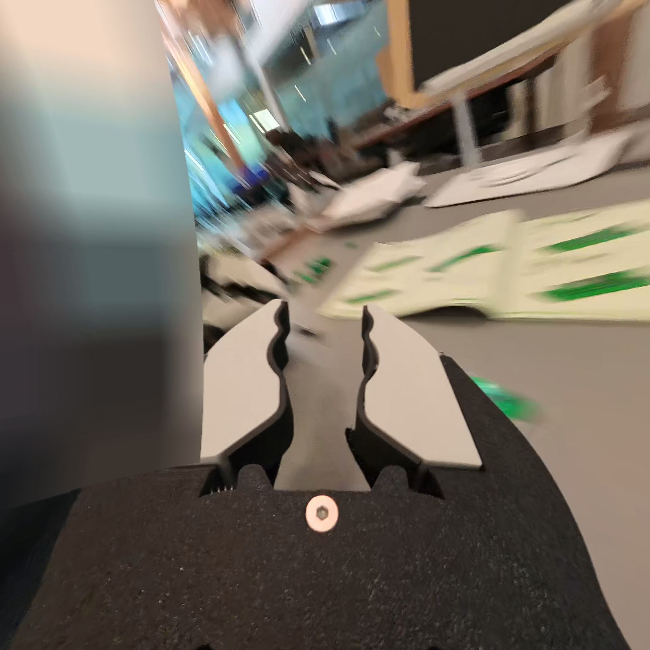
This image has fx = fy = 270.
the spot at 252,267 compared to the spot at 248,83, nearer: the spot at 252,267
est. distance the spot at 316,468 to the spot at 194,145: 235.5 inches
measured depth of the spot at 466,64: 14.6 inches
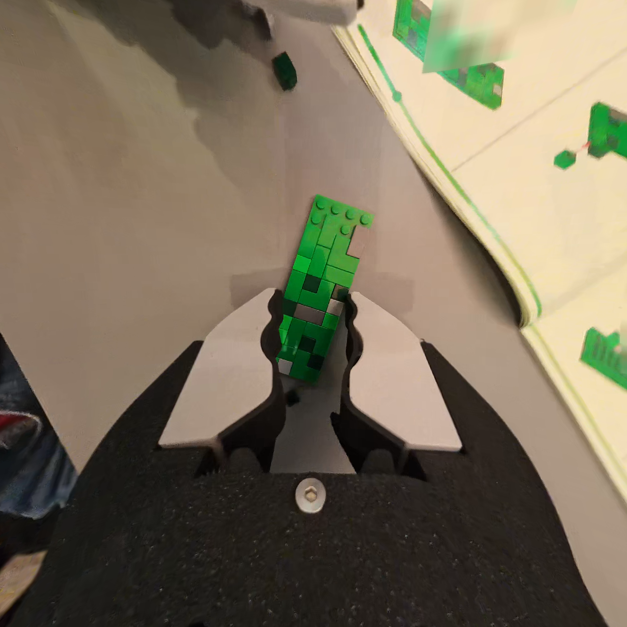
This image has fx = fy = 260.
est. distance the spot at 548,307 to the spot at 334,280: 4.3 inches
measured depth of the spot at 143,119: 5.3 inches
